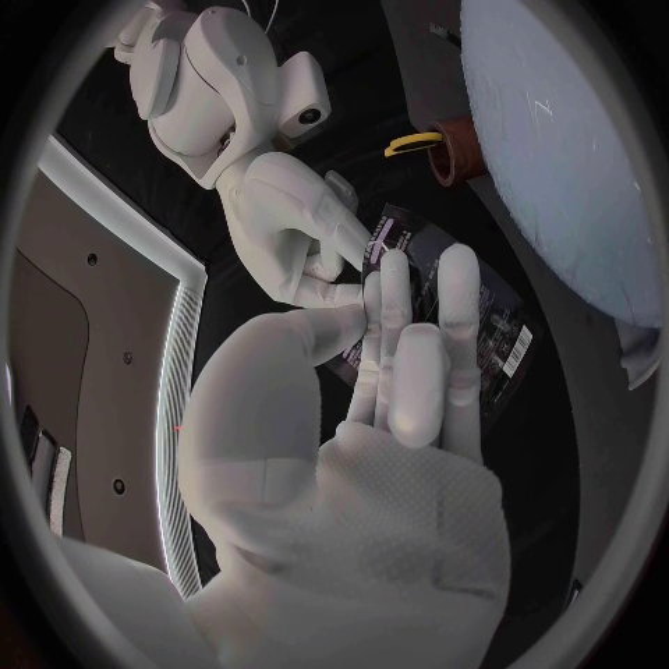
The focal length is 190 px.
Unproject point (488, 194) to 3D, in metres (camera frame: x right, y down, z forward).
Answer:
(0.277, -0.206, 0.241)

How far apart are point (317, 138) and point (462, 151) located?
974 millimetres

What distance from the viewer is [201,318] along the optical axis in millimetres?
1237

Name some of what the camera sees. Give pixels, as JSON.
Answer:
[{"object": "packet", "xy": [491, 333]}]

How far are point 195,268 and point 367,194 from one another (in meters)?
1.400

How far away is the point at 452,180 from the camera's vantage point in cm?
20.2

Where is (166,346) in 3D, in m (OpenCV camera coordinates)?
(-1.147, 0.059, 0.978)

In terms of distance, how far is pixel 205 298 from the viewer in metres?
1.287

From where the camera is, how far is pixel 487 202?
10.04 inches

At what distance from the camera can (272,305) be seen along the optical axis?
88.6 centimetres

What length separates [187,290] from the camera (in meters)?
1.190

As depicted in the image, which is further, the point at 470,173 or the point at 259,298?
the point at 259,298

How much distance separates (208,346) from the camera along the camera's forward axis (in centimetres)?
109.4

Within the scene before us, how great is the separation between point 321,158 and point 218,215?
763mm

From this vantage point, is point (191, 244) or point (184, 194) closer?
point (184, 194)

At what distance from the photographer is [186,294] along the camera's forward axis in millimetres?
1173

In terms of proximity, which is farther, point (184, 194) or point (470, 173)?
point (184, 194)

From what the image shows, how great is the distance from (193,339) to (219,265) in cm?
50.9
